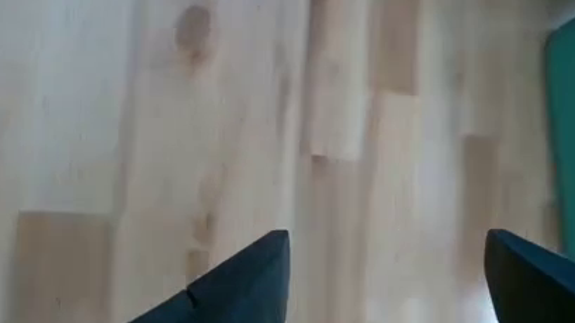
the wooden table near column 175, row 83 vs the surface at column 533, row 132 nearer camera	wooden table near column 175, row 83
the surface at column 433, row 38/the surface at column 245, row 59 farther from lens	surface at column 433, row 38
the wooden table near column 175, row 83 / the surface at column 433, row 38 distance (mm)	186
farther of the surface at column 402, row 167 and the surface at column 125, row 51	surface at column 402, row 167
range the surface at column 125, row 51 to the surface at column 245, row 59 (mm)	62
viewer distance to the surface at column 443, row 45 (mm)	325
camera depth of the surface at column 207, row 197 (mm)	254
